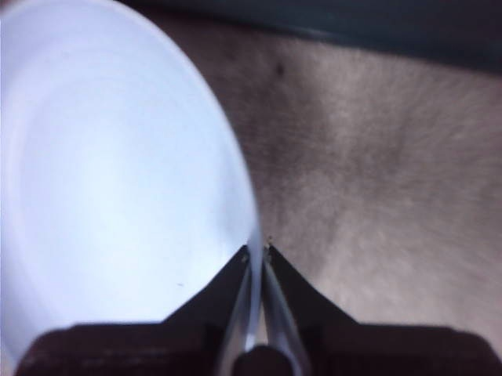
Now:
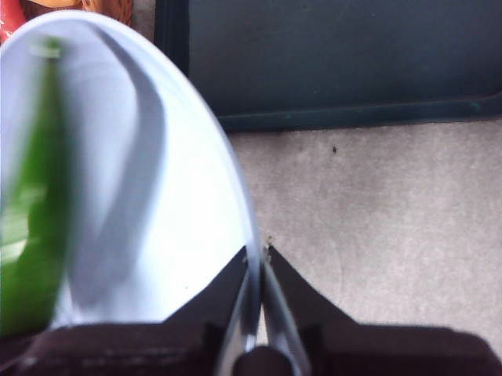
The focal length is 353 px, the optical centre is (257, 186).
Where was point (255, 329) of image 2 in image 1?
moved
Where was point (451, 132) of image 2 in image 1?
[445, 82]
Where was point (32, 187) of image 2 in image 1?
out of view
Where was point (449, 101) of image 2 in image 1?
[458, 35]
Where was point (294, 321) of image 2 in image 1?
on the gripper
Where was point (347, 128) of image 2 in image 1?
[306, 40]
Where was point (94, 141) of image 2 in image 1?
out of view
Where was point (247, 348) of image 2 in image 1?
moved
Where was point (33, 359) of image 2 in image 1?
on the gripper
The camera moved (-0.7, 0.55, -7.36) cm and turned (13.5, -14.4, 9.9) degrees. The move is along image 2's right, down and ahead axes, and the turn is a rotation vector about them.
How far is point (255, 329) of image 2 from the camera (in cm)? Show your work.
Same point in image 1: it moved, so can't triangulate
Depth by eye ≈ 11.6 cm
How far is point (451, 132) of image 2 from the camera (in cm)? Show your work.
Same point in image 1: (445, 82)
Lens distortion: small
Corrected for the turn = (445, 82) rotated by (-13.5, 14.4, -9.9) degrees = (546, 115)
Parallax in x = 546 - 451 = 95 px
Pixels from centre = 546 - 257 = 289 px
Depth = (focal length × move right - pixels from centre × move ahead) / parallax = (353 × (-0.7) - 289 × (-7.36)) / 95 = (-247.1 - (-2127.04)) / 95 = 1879.94 / 95 = 19.8 cm
